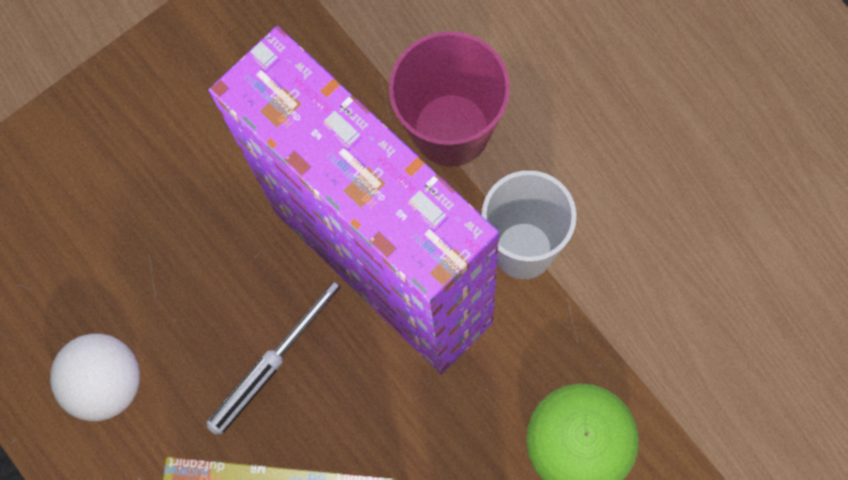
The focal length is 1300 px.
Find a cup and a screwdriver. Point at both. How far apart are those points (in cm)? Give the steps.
Cup: at (529, 221), depth: about 104.3 cm
Screwdriver: at (264, 369), depth: about 101.5 cm
Gap across the image: about 23.9 cm
Depth gap = 104.3 - 101.5 = 2.8 cm
Total distance = sqrt(gap across the image^2 + depth gap^2) = sqrt(23.9^2 + 2.8^2) = 24.1 cm
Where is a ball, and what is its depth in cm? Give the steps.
Location: (94, 377)
Edges: (50, 377), (139, 377)
Apparent size = 139 - 50 = 89 px
Real size: about 6.5 cm
Distance from the camera = focal length * real size / apparent size = 1300 * 6.5 / 89 = 94.9 cm
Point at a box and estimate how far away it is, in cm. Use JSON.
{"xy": [362, 199], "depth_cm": 77.3}
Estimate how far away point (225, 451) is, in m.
1.017
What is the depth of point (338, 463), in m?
1.011
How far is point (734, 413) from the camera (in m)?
1.010
